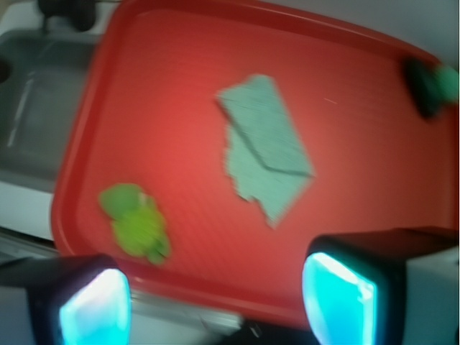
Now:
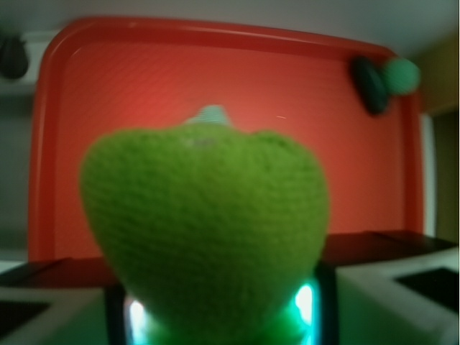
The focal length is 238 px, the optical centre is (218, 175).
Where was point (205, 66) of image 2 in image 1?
[260, 43]
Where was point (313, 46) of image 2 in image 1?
[367, 40]
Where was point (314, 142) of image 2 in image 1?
[361, 132]
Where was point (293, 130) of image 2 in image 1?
[341, 116]
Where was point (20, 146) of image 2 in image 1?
[72, 89]
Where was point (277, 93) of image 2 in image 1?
[328, 78]
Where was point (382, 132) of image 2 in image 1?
[432, 136]
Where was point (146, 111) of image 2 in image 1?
[198, 73]
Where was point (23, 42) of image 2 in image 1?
[96, 1]
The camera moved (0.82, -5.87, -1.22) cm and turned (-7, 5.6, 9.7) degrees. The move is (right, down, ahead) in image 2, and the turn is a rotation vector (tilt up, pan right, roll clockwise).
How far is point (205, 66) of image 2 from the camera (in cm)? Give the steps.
Match in image 1: (260, 43)
Lens distortion: small
With the camera's turn undone = (260, 43) rotated by (7, -5.6, -9.7) degrees = (212, 0)
Parallax in y = 0 - 66 = -66 px
Pixels from centre = 0 - 175 = -175 px
Depth = (focal length · move down - pixels from centre · move ahead) / parallax = (238 · (-5.87) - (-175) · (-1.22)) / (-66) = (-1397.06 - 213.5) / (-66) = -1610.56 / (-66) = 24.4 cm
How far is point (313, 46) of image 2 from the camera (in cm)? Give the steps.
Match in image 1: (367, 40)
Lens distortion: too large to triangulate
Depth ≈ 24.1 cm
